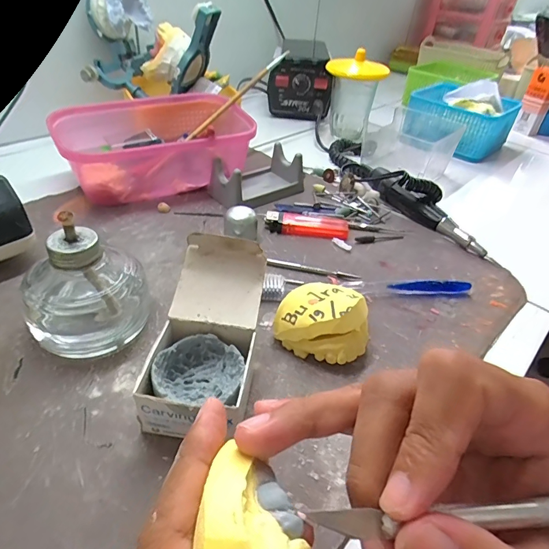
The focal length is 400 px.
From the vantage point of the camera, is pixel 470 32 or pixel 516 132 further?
pixel 470 32

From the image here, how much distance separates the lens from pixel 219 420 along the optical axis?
0.138 metres

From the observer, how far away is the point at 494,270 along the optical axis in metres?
0.363

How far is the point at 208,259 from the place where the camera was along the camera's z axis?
10.24 inches

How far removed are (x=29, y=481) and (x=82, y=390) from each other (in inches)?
2.08

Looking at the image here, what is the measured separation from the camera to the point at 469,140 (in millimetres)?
546

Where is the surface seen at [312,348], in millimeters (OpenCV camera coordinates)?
(25, 47, 258)

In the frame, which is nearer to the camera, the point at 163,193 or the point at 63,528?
the point at 63,528

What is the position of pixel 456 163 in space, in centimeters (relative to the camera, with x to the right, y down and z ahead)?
(25.4, -15.6, 56.6)

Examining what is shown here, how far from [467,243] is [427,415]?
1.002 ft

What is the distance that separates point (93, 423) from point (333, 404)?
0.491ft

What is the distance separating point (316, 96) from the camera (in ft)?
2.052

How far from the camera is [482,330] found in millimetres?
304

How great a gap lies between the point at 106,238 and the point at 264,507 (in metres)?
0.301

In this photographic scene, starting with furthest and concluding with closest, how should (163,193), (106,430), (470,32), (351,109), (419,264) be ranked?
(470,32), (351,109), (163,193), (419,264), (106,430)

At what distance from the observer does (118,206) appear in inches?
15.70

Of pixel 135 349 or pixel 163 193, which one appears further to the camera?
pixel 163 193

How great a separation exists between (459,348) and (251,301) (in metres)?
0.158

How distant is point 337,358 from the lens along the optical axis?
25.8 centimetres

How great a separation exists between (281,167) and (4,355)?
0.324 meters

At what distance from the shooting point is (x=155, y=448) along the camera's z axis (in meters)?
0.214

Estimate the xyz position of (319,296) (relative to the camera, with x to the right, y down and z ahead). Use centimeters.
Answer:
(3.0, 1.4, 27.0)

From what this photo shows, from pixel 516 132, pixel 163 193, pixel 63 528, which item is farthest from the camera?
pixel 516 132
